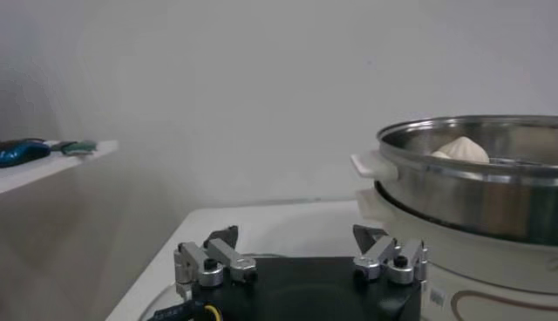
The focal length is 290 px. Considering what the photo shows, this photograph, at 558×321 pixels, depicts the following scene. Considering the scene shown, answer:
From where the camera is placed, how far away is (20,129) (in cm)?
73.8

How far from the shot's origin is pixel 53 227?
81.6 cm

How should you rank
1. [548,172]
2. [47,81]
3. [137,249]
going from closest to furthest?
[548,172]
[47,81]
[137,249]

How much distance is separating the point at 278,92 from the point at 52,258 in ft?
2.703

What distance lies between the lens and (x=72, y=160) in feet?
1.644

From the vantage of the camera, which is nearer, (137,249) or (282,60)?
(282,60)

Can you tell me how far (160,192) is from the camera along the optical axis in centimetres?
76.7

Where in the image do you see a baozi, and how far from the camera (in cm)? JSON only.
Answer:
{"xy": [462, 151], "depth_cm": 42.2}

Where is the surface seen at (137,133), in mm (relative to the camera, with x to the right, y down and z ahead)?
(-359, -79, 725)

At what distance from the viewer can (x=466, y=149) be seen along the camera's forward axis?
42.2 centimetres

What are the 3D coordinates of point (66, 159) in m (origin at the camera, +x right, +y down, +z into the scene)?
(-0.370, -0.011, 0.496)

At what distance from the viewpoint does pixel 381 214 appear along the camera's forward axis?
1.198ft

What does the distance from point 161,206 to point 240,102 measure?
0.356 metres

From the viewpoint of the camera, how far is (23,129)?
2.422 ft

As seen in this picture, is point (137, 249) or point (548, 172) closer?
point (548, 172)

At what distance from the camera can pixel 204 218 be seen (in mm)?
714

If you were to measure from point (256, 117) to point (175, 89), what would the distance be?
0.206 metres

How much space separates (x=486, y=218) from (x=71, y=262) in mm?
1026
